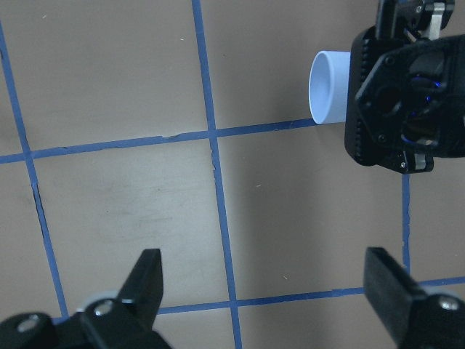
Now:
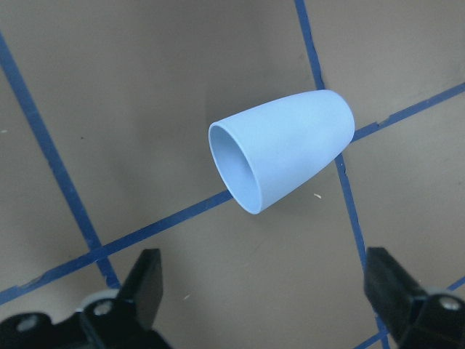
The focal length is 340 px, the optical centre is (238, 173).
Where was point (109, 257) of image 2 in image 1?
[218, 138]
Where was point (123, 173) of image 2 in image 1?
[242, 85]
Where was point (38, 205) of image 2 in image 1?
[187, 90]
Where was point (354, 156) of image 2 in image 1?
hidden
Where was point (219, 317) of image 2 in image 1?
[275, 210]
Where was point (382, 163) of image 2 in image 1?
hidden
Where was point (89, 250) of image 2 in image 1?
[207, 129]
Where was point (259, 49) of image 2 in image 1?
[362, 20]
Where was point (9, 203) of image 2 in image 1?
[173, 83]
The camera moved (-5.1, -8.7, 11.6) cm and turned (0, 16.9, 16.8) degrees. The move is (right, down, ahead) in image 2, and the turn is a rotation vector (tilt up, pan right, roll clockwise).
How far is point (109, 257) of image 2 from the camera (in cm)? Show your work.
Same point in image 1: (218, 138)
Lens distortion: small
With the camera's turn undone = (218, 138) rotated by (0, -16.9, -16.8) degrees = (104, 159)
Disparity in y = 159 - 257 = -98 px
Pixels from centre = 159 - 173 = -14 px
Depth = (focal length * move down - pixels from centre * move ahead) / disparity = (340 * (-8.7) - (-14) * 11.6) / (-98) = (-2958 - (-162.4)) / (-98) = -2795.6 / (-98) = 28.5 cm
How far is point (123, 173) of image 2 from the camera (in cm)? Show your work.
Same point in image 1: (242, 85)
Lens distortion: small
With the camera's turn undone = (242, 85) rotated by (0, -16.9, -16.8) degrees = (113, 98)
Disparity in y = 98 - 173 = -75 px
Pixels from centre = 98 - 173 = -75 px
Depth = (focal length * move down - pixels from centre * move ahead) / disparity = (340 * (-8.7) - (-75) * 11.6) / (-75) = (-2958 - (-870)) / (-75) = -2088 / (-75) = 27.8 cm
